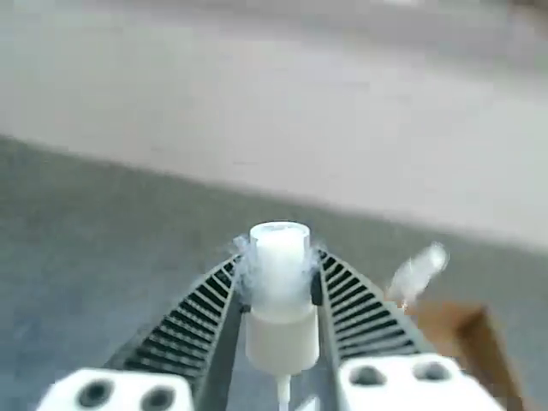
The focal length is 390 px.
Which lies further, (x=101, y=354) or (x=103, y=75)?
(x=103, y=75)

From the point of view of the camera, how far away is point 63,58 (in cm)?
47.1

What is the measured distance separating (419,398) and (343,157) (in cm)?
44.6

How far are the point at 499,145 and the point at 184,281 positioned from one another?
1.302 feet

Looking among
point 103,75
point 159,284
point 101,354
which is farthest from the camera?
point 103,75

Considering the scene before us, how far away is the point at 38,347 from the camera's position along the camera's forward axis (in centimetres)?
35.5

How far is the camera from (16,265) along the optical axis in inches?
16.37

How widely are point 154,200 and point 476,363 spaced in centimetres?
41.1

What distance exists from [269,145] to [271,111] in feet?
0.155

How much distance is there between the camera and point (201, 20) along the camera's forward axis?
418 mm

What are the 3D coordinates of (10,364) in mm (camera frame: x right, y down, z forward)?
(-232, 141, 341)

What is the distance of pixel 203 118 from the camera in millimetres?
493

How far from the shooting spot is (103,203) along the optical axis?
19.49 inches

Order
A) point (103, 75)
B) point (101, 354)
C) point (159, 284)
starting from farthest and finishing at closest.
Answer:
point (103, 75) > point (159, 284) > point (101, 354)

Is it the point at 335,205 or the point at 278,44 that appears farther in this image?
the point at 335,205

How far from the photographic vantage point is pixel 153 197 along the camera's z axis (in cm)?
51.1

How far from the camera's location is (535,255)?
0.499 metres

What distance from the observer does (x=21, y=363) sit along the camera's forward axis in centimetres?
34.2

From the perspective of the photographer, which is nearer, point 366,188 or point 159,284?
point 159,284

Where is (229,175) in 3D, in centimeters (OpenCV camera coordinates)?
(-6.1, -4.2, 54.3)

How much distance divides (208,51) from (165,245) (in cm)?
22.7

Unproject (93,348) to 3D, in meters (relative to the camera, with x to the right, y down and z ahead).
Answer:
(-0.166, 0.132, 0.359)

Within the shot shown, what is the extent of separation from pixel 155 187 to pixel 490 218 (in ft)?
1.498
